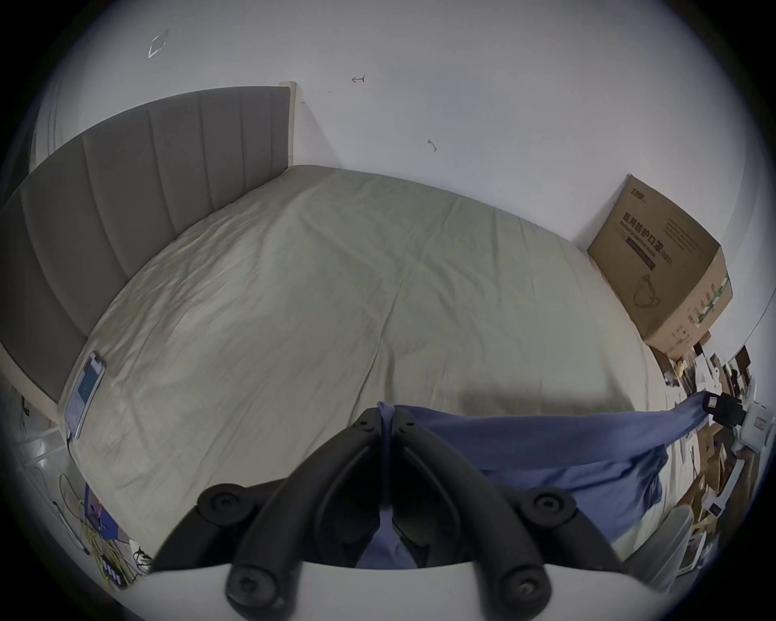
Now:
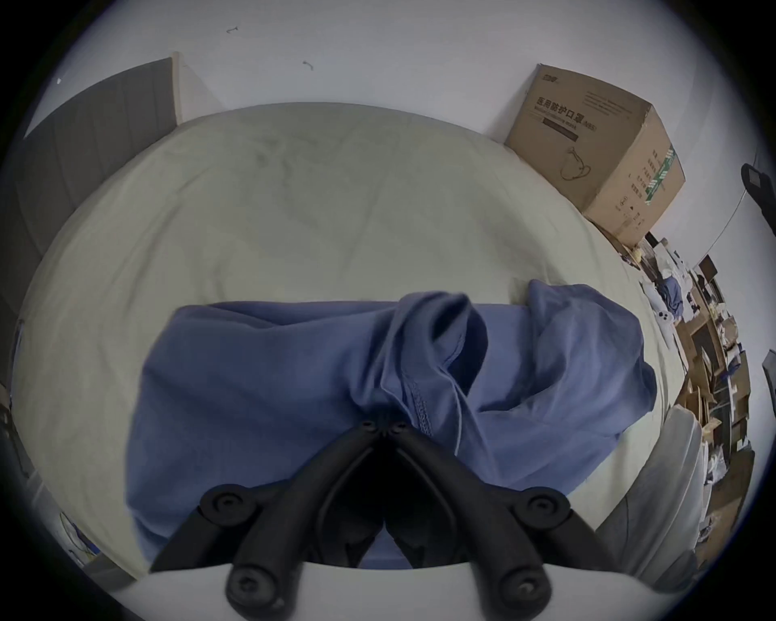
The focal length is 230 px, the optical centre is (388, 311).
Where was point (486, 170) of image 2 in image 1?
[589, 319]
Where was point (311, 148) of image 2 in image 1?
[483, 302]
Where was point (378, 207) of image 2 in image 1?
[543, 397]
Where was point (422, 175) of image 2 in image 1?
[559, 348]
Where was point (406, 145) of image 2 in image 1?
[540, 295]
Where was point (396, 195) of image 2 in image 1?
[550, 381]
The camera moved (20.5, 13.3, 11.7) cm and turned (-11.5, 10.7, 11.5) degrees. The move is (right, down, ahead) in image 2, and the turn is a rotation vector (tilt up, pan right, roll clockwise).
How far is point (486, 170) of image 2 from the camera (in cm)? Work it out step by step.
In image 1: (589, 319)
Lens distortion: too large to triangulate
Depth by eye ~ 40.7 cm
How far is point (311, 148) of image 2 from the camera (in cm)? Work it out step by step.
In image 1: (483, 302)
Lens distortion: too large to triangulate
Depth by eye ~ 29.0 cm
